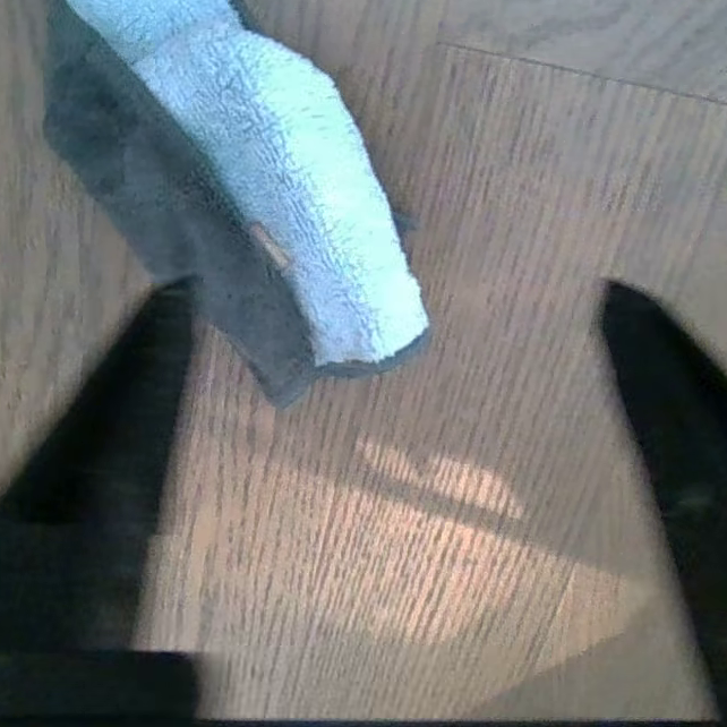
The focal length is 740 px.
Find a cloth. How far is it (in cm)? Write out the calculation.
Pixel: (203, 134)
Edges: (128, 239), (332, 81)
Size in pixels = √((332 − 128)² + (239 − 81)²) = 258 px
Actual size ≈ 9.7 cm
Depth = focal length × actual size / size in pixels = 740 × 9.7 / 258 = 27.8 cm
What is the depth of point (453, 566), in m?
0.380
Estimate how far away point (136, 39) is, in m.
0.264
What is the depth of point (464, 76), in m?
0.284
